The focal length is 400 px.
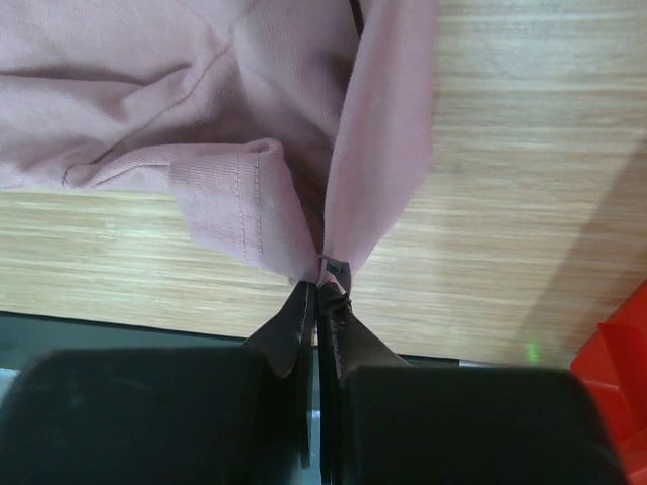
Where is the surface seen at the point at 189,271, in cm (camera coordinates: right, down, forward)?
(-7.9, 1.7, 23.0)

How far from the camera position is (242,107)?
0.141 metres

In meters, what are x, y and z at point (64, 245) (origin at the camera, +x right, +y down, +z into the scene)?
(-0.153, 0.002, 0.229)

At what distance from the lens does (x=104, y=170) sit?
16.1cm

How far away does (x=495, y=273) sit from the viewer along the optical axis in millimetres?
194

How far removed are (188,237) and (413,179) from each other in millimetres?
122

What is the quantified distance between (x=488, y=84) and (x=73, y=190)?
0.190 meters

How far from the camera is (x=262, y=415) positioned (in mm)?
43

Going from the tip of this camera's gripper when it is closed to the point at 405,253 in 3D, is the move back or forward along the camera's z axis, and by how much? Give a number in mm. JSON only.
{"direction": "forward", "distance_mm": 44}

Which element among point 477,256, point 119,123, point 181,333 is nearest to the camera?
point 119,123

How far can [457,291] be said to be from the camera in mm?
209

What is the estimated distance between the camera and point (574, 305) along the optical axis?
0.204 m

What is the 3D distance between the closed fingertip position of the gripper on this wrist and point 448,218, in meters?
0.068

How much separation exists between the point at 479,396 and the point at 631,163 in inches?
5.96

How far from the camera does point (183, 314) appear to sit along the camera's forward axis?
0.270m

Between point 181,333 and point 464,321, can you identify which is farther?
point 181,333

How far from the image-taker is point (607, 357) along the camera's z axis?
197mm

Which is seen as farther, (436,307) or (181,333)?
(181,333)

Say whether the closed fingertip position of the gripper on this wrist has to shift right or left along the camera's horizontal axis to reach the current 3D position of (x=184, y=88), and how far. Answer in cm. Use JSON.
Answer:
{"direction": "left", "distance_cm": 4.6}

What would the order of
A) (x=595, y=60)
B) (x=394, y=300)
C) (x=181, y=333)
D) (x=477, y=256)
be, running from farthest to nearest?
(x=181, y=333)
(x=394, y=300)
(x=477, y=256)
(x=595, y=60)

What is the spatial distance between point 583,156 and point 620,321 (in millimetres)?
105

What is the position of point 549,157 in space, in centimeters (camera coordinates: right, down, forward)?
(8.2, -3.1, 14.4)

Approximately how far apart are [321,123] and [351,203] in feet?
0.104

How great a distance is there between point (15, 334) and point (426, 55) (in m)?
0.387

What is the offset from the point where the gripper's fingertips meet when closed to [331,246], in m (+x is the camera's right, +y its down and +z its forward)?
(0.005, -0.016, 0.002)

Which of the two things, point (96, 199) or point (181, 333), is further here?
point (181, 333)

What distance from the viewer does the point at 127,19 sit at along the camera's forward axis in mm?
125
